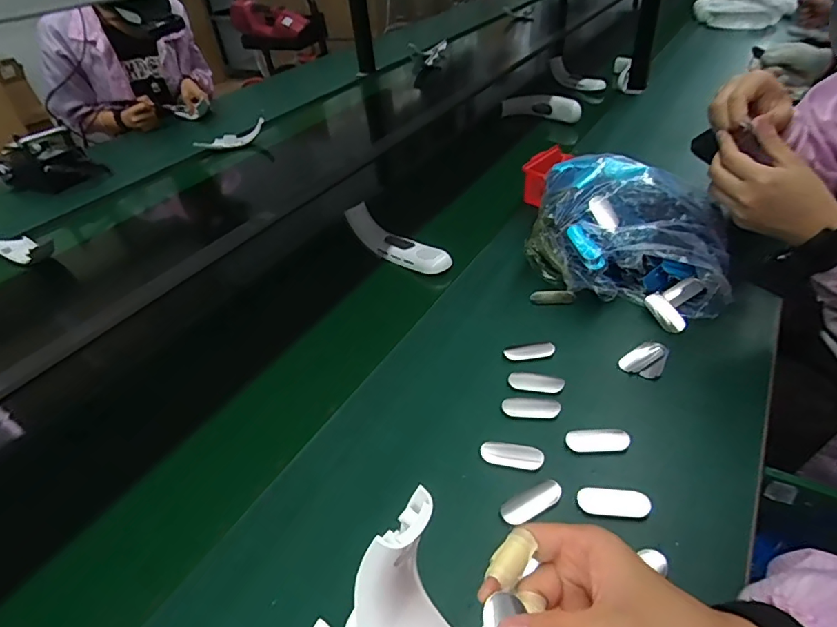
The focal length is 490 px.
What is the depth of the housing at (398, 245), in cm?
76.8
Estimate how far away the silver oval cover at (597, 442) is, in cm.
47.3
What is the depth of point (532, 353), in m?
0.572
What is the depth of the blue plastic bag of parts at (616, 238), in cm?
66.8
